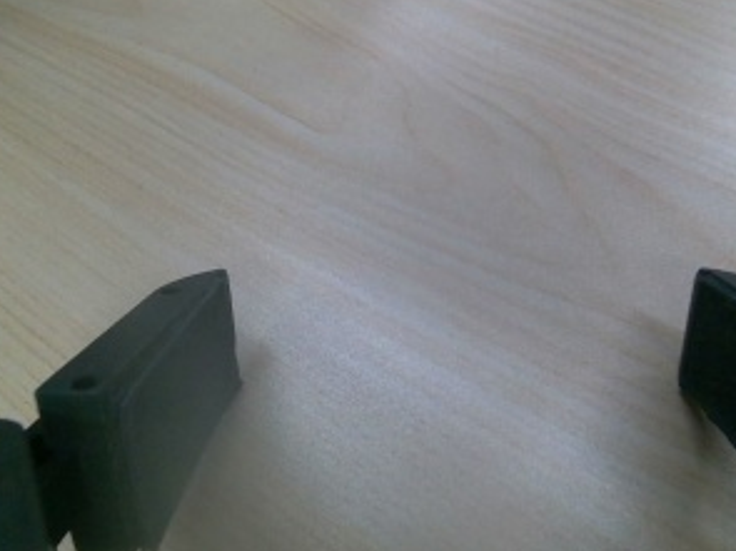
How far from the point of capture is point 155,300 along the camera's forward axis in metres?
0.077

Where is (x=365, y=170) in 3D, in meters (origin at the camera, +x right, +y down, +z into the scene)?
(0.000, -0.024, 0.124)

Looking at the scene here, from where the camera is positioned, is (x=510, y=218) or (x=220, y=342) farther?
(x=510, y=218)

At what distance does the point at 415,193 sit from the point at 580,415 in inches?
2.25

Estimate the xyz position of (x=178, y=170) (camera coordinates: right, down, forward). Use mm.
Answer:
(-43, -24, 128)

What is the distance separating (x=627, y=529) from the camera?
86 millimetres

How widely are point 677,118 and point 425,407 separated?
93 millimetres

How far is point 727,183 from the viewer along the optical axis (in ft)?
0.377

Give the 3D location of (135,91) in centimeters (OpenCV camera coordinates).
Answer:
(-5.8, -4.7, 14.0)

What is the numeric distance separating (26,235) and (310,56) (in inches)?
3.11

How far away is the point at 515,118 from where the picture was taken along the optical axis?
128 millimetres

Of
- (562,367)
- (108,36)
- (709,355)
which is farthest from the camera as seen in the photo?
(108,36)

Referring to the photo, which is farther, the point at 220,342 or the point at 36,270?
the point at 36,270

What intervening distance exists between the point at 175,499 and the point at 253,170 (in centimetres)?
7.7

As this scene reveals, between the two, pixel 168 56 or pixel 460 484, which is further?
pixel 168 56

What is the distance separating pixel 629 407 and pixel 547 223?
4.1cm

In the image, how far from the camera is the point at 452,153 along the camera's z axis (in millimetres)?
124

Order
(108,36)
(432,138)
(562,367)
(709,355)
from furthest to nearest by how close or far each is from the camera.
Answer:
1. (108,36)
2. (432,138)
3. (562,367)
4. (709,355)

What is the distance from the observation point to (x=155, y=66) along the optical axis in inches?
5.69

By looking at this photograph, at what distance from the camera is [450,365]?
0.333 ft

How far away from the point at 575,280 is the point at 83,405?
0.088m

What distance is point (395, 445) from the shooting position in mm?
96

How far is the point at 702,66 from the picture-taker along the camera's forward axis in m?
0.132
